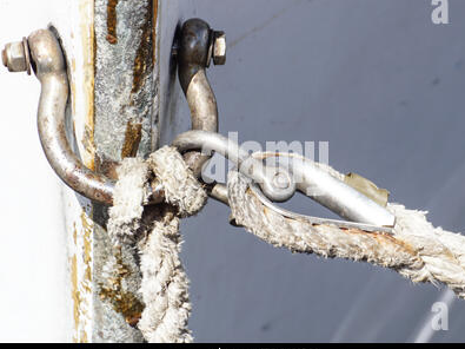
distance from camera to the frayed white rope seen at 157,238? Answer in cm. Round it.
61 cm

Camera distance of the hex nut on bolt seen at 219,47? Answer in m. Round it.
0.65 m

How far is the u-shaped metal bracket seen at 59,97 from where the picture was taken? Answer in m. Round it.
0.61 m

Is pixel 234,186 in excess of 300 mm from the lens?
Yes

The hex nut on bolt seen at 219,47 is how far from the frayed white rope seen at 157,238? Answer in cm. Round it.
14 cm

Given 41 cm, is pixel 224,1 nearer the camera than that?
No

